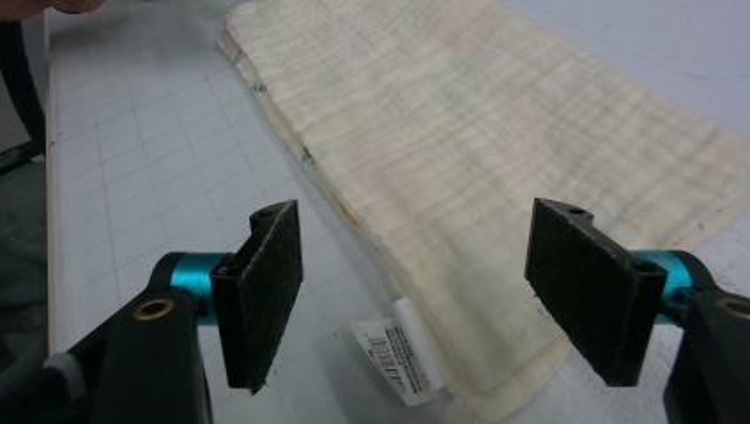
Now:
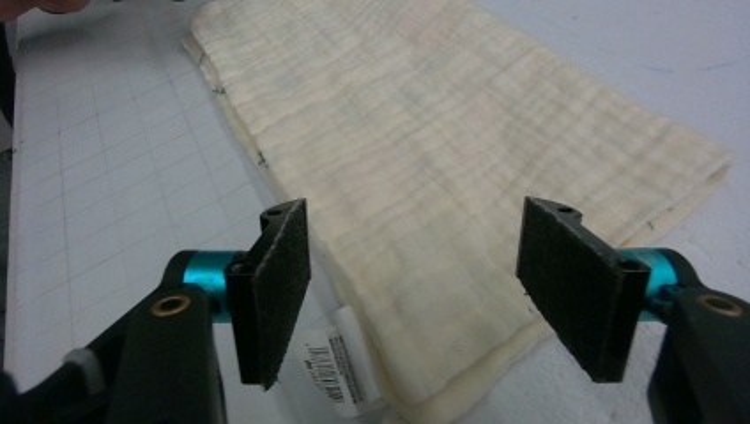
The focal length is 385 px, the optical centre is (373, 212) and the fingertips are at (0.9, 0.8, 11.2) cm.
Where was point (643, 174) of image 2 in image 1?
[694, 175]
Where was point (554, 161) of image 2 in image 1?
[602, 161]
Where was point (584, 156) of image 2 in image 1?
[632, 157]
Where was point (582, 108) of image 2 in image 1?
[628, 111]
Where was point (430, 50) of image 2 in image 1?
[470, 53]
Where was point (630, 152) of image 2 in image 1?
[679, 154]
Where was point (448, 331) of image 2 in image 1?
[511, 321]
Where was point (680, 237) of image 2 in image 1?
[727, 238]
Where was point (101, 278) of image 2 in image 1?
[148, 267]
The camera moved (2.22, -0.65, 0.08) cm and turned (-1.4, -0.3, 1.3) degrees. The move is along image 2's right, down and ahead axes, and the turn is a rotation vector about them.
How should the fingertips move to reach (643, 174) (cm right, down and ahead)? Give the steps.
Same point in image 1: (694, 175)
Lens distortion: small
With the camera's turn undone = (694, 175) rotated by (1.4, 0.3, -1.3) degrees = (697, 158)
Disparity in x = 697 - 643 = 54 px
Pixels from centre = 697 - 373 = 324 px
Depth = (focal length * move right - pixels from centre * move ahead) / disparity = (385 * 2.22 - 324 * 0.08) / 54 = (854.7 - 25.92) / 54 = 828.78 / 54 = 15.3 cm
Right of the camera = (x - centre x) * depth / focal length = (643 - 373) * 15.3 / 385 = 10.7 cm
Down from the camera = (y - centre y) * depth / focal length = (174 - 212) * 15.3 / 385 = -1.5 cm
Offset = (right, down, depth) - fingertips = (10.7, -1.5, 15.3) - (0.9, 0.8, 11.2) = (9.8, -2.3, 4.1) cm
Between the fingers? no
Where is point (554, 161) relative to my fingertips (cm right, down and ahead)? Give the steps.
Same point in image 1: (602, 161)
Lens distortion: small
With the camera's turn undone = (602, 161) rotated by (1.4, 0.3, -1.3) degrees = (604, 146)
Disparity in x = 604 - 554 = 50 px
Pixels from centre = 604 - 373 = 231 px
Depth = (focal length * move right - pixels from centre * move ahead) / disparity = (385 * 2.22 - 231 * 0.08) / 50 = (854.7 - 18.48) / 50 = 836.22 / 50 = 16.7 cm
Right of the camera = (x - centre x) * depth / focal length = (554 - 373) * 16.7 / 385 = 7.9 cm
Down from the camera = (y - centre y) * depth / focal length = (161 - 212) * 16.7 / 385 = -2.2 cm
Offset = (right, down, depth) - fingertips = (7.9, -2.2, 16.7) - (0.9, 0.8, 11.2) = (7.0, -3.0, 5.5) cm
Between the fingers? no
